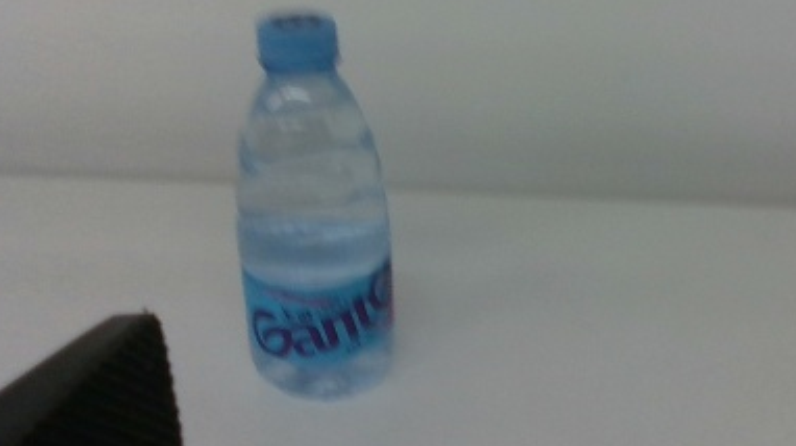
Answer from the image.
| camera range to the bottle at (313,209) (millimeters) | 390 |
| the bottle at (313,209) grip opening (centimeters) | 6.2 |
